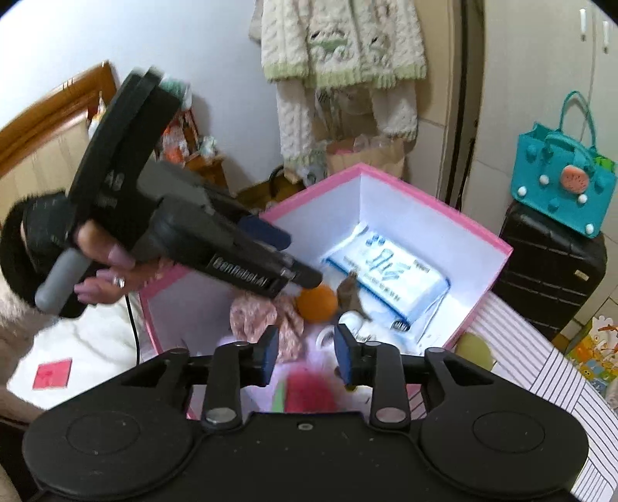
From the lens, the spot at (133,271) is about 161 millimeters away.
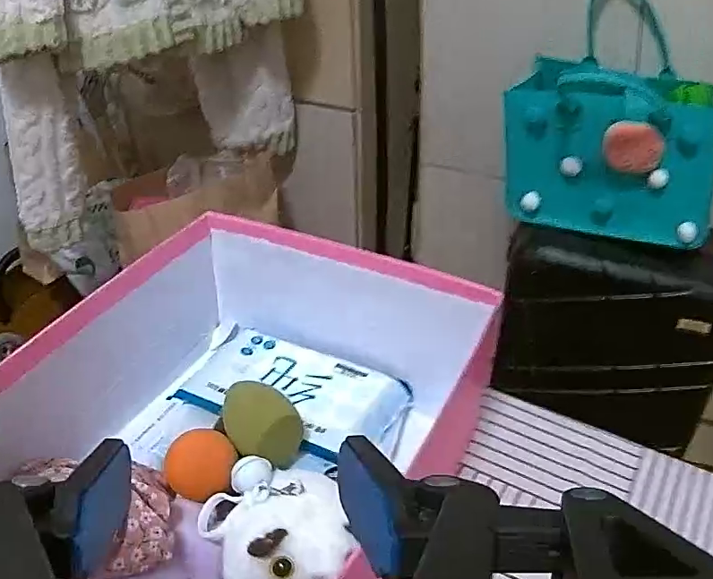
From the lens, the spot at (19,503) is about 83 millimeters away.
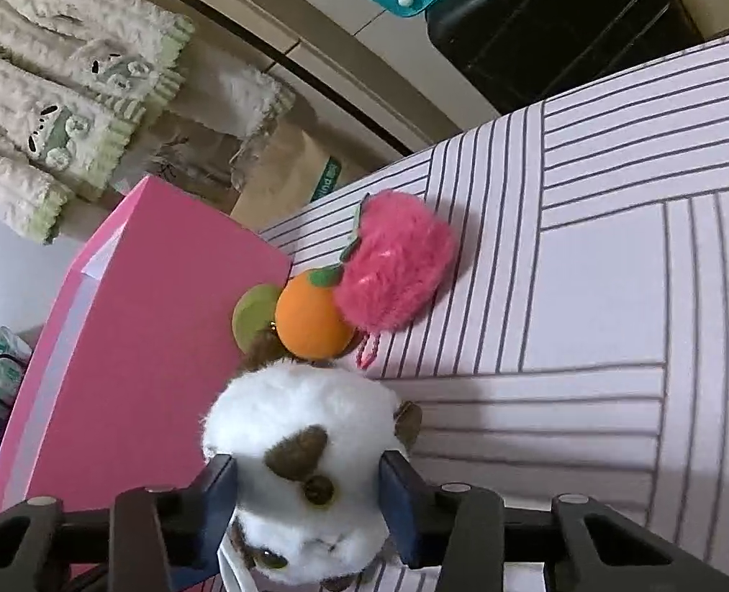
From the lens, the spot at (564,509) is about 84 millimeters away.
